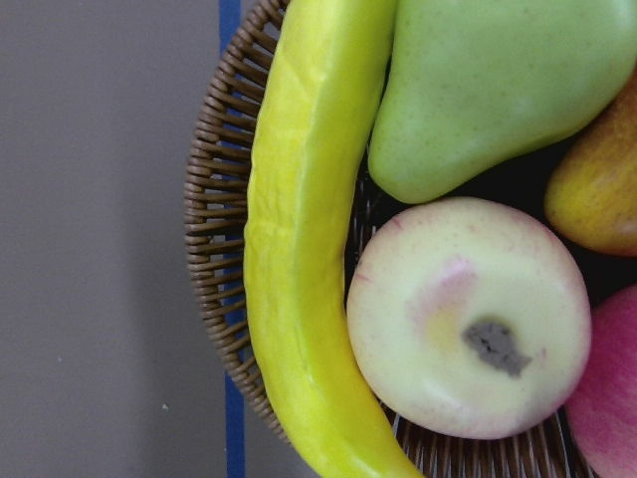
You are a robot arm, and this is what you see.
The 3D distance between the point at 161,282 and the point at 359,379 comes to 12.2 centimeters.
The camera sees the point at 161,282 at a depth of 23.5 centimeters.
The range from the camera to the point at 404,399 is 14.5 centimeters.
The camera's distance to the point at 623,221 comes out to 14.0 centimeters.
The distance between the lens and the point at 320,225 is 15.7 centimeters.
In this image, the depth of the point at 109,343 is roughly 24.6 centimeters.
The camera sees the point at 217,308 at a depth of 18.6 centimeters.
